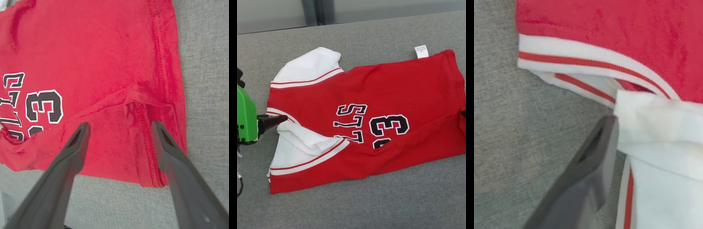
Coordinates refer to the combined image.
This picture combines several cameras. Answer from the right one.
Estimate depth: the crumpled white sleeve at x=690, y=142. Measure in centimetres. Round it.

14 centimetres

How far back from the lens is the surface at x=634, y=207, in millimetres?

147 millimetres

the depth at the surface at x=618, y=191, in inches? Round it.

7 inches

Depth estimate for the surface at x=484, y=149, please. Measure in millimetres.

159 millimetres

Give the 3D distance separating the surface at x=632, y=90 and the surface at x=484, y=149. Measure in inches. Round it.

3 inches

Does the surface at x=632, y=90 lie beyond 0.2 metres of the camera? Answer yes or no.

No

